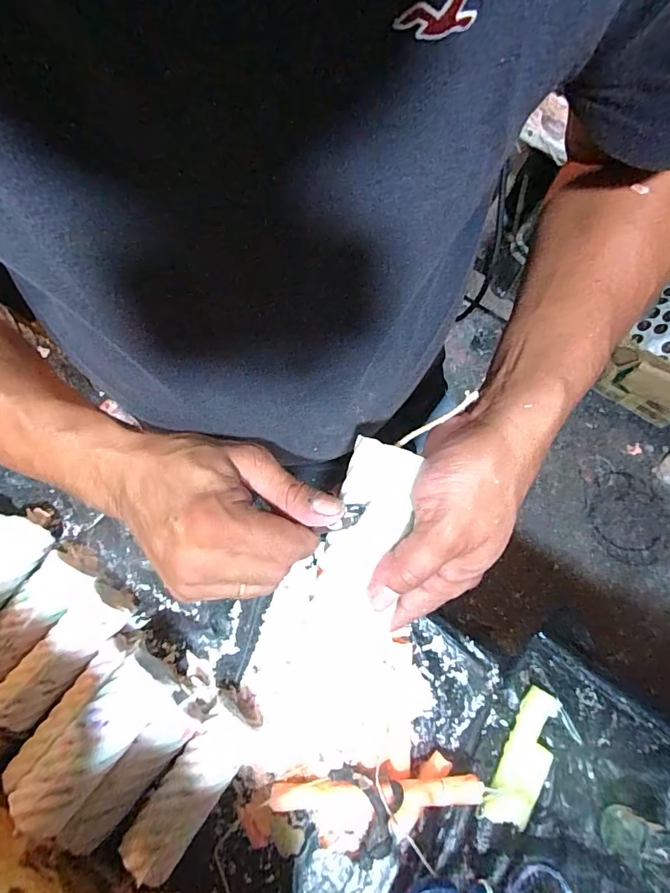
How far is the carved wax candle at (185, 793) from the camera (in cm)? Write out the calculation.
Opposite edges: (238, 715), (133, 878)
True size: about 18.3 cm
Size in the image = sqrt((238 - 133)^2 + (878 - 715)^2) = 194 px
Focal length: about 440 px
Depth = focal length * true size / size in the image = 440 * 18.3 / 194 = 41.5 cm
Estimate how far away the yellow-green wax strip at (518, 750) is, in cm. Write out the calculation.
Opposite edges: (548, 693), (498, 823)
True size: about 13.9 cm
Size in the image = sqrt((548 - 498)^2 + (823 - 693)^2) = 139 px
Depth = focal length * true size / size in the image = 440 * 13.9 / 139 = 44.0 cm
